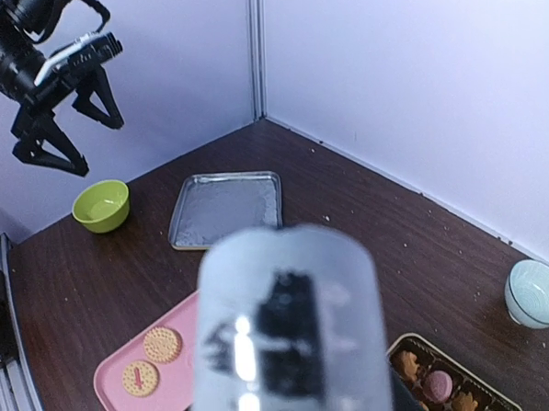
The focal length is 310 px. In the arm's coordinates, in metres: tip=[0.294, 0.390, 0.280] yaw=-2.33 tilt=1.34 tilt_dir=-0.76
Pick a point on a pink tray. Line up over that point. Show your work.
Pink tray: at (172, 396)
Spot straight below the gripper: below the image
Error right in the image ≈ -0.145 m
Error up in the image ≈ 0.042 m
Image right, in the arm's axes = (cos(yaw), sin(yaw)) = (cos(-2.33), sin(-2.33)) = (-0.688, -0.725)
Image up, in the arm's axes = (-sin(yaw), cos(yaw)) = (0.725, -0.688)
Move = error right * image right + error up * image up = -0.145 * (-0.688, -0.725) + 0.042 * (0.725, -0.688) = (0.130, 0.076) m
Target = tip + move = (0.294, 0.390) + (0.130, 0.076) = (0.424, 0.466) m
Length of the move = sqrt(0.130^2 + 0.076^2) = 0.151 m
Lined up before the move (within 0.02 m)? 0.151 >= 0.02, so no
